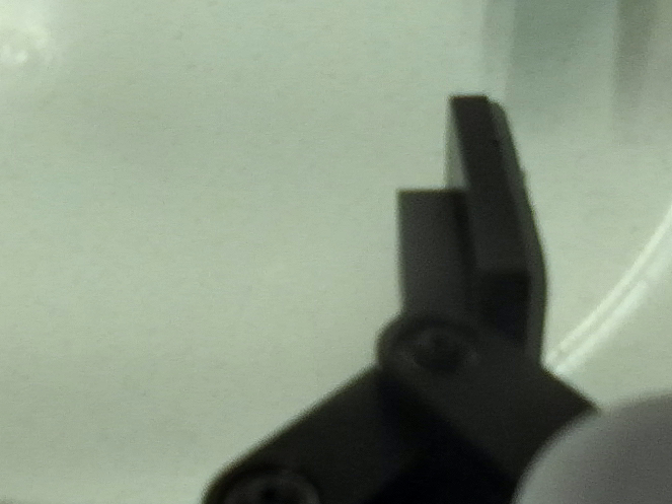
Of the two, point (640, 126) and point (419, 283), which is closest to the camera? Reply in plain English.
Of point (640, 126) and point (419, 283), the camera is closer to point (419, 283).

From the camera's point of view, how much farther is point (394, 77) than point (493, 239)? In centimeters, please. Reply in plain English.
Along the viewing axis, point (394, 77) lies beyond point (493, 239) by 5.9 centimetres.

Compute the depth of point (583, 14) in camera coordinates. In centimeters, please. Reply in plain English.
Seen from the camera, point (583, 14) lies at a depth of 16.6 centimetres.

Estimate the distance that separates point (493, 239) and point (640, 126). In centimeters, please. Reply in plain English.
The straight-line distance between point (493, 239) and point (640, 126) is 6.9 centimetres.

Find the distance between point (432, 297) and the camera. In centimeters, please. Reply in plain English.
Point (432, 297) sits 12.3 centimetres from the camera.

